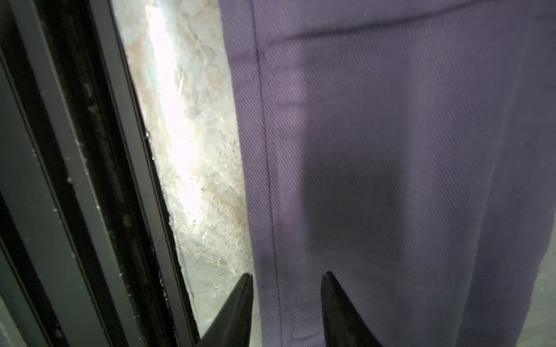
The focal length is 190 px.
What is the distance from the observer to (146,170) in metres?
0.100

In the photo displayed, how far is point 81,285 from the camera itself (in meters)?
0.107

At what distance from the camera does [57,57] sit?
0.274 ft

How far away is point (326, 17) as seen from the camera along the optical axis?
0.081 meters

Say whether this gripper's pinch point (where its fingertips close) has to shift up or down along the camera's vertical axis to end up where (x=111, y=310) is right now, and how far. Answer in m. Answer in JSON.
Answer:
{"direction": "down", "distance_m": 0.025}

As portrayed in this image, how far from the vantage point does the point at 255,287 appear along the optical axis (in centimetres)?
11.8

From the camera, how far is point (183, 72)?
0.300ft

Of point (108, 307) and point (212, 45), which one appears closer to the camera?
point (212, 45)

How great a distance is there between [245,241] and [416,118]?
0.109 metres

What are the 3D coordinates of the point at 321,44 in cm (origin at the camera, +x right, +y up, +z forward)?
(1.8, 5.2, 8.6)

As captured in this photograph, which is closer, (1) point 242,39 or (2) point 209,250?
(1) point 242,39

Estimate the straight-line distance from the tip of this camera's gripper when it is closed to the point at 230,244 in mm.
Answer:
38

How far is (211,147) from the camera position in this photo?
0.331 feet

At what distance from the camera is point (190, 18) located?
87 millimetres

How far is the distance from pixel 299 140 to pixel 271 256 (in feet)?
0.205

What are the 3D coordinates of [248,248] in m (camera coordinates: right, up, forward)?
(-0.020, -0.043, 0.117)

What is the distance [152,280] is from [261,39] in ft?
0.450

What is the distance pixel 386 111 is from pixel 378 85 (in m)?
0.012

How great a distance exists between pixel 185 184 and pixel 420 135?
12.1 cm

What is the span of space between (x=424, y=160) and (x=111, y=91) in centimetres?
15.4

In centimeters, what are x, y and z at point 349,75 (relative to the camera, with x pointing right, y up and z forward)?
(3.2, 4.1, 8.9)

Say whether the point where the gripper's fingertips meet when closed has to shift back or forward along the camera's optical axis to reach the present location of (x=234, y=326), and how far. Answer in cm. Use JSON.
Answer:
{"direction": "back", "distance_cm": 3.1}

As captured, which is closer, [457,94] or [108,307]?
[457,94]

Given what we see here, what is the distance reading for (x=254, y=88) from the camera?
0.094 metres

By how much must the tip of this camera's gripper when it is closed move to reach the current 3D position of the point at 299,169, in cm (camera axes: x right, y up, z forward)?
(0.9, 5.2, 0.6)
